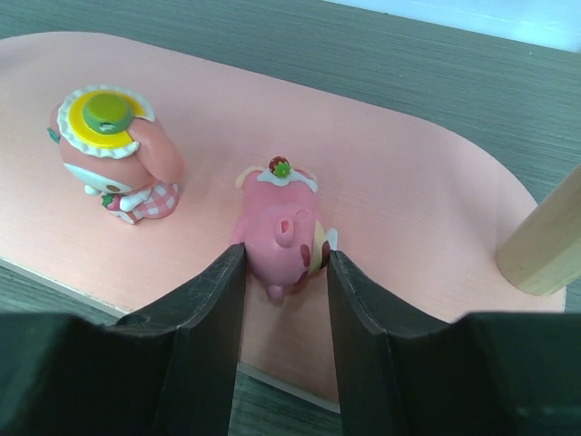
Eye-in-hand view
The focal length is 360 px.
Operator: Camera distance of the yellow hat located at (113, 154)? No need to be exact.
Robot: 13 cm
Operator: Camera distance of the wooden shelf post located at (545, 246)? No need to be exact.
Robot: 14 cm
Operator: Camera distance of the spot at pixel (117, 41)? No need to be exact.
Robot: 26 cm
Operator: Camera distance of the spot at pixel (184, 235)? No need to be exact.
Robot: 17 cm
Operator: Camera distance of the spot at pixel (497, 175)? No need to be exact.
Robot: 20 cm
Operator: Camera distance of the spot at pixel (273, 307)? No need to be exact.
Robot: 15 cm
